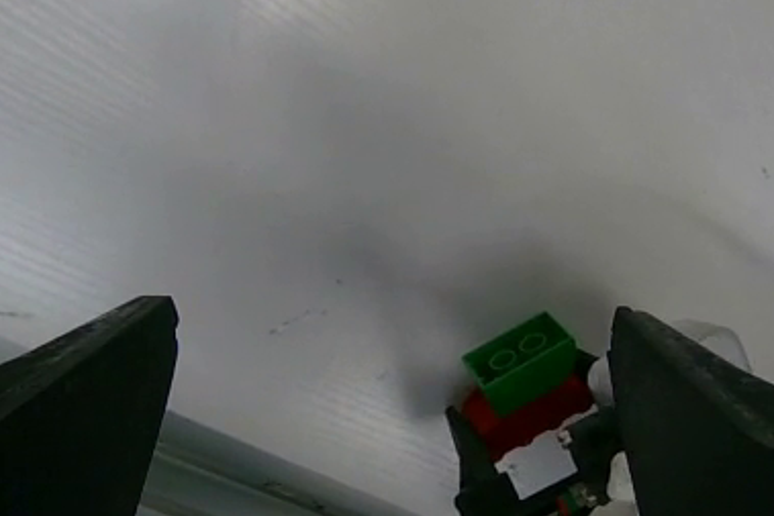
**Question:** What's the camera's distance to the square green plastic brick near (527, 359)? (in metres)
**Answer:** 0.360

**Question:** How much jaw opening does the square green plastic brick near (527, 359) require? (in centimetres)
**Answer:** 4.7

